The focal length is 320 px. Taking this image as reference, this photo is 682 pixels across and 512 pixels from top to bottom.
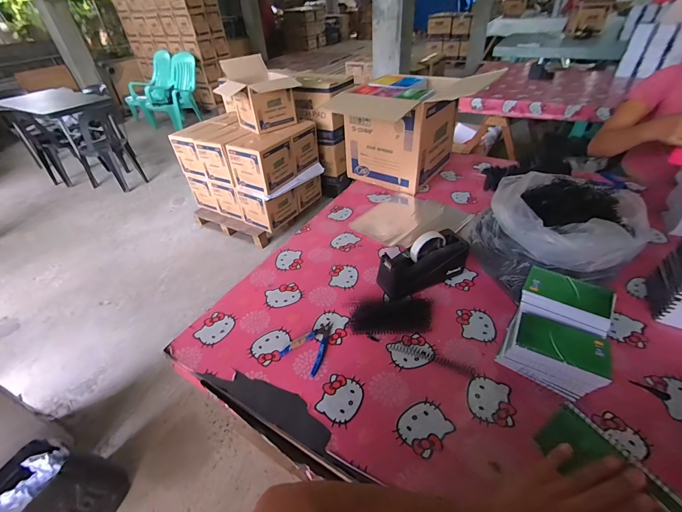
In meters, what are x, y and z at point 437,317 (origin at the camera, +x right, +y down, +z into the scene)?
(0.206, 0.131, 0.680)

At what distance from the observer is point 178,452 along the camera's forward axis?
133.1 centimetres

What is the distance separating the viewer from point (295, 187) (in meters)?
2.411

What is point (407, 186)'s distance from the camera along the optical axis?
3.548ft

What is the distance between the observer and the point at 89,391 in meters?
1.600

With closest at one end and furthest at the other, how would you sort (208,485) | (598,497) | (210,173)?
(598,497)
(208,485)
(210,173)

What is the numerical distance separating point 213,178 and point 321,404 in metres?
2.207

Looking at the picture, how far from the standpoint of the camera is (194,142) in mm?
2216

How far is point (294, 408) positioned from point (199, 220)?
8.160 ft

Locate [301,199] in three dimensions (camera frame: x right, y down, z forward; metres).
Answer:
(-0.312, -0.450, 2.552)

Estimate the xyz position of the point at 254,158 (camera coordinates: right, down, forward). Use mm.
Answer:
(-544, -609, 2006)

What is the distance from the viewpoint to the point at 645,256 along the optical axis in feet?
2.729

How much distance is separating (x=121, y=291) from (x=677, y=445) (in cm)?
267.5

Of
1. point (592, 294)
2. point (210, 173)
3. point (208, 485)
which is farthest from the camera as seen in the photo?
point (210, 173)

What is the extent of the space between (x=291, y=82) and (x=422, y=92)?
1.426 metres

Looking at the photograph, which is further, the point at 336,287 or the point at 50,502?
the point at 50,502

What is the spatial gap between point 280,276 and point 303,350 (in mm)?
240

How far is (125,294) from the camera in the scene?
2187mm

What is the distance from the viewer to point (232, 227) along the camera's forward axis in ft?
8.222

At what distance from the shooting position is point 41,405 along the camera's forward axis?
155.1 centimetres

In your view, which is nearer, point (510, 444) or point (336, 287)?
point (510, 444)

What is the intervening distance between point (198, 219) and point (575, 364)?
275.7 cm

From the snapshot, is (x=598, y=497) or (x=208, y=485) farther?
(x=208, y=485)
